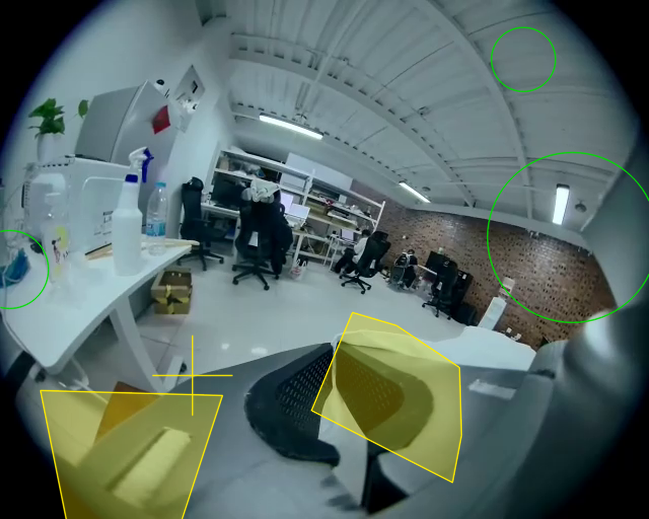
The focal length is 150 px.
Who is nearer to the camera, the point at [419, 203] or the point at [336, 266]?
the point at [336, 266]

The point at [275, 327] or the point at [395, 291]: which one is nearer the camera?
the point at [275, 327]

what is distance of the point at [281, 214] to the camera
approx. 1.59 meters

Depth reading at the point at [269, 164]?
approx. 2.73 meters

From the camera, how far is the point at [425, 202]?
approx. 4.26 meters

